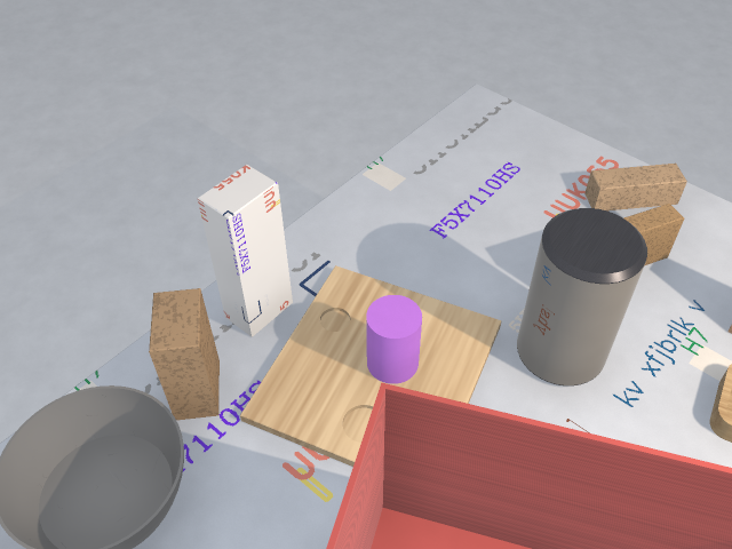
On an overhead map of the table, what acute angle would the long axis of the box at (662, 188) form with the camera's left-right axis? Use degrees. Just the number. 7
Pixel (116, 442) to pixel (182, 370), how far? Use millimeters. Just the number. 79
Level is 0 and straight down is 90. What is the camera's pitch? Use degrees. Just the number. 49
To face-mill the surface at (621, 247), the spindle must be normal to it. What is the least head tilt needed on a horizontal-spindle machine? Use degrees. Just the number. 90
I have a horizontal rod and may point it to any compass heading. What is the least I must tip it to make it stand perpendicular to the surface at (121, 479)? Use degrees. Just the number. 90
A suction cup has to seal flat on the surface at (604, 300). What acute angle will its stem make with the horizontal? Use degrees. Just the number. 0
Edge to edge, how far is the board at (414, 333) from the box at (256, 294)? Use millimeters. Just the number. 17
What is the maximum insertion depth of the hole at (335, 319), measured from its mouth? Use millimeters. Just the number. 4
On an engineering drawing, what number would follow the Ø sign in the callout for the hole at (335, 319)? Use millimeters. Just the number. 24
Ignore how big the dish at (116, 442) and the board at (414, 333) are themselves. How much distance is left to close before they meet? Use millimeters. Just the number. 50
